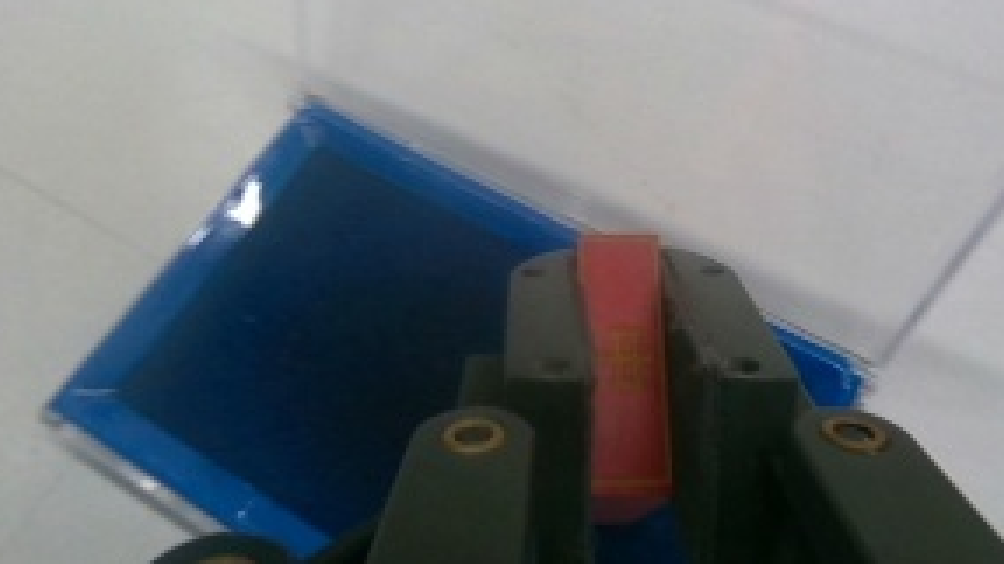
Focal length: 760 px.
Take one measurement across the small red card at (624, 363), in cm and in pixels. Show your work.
True size: about 3.9 cm
Endpoints: (618, 238), (632, 521)
Size in the image = sqrt((632 - 618)^2 + (521 - 238)^2) = 283 px
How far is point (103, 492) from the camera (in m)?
0.152
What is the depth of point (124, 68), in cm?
20.0
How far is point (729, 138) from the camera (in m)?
0.188
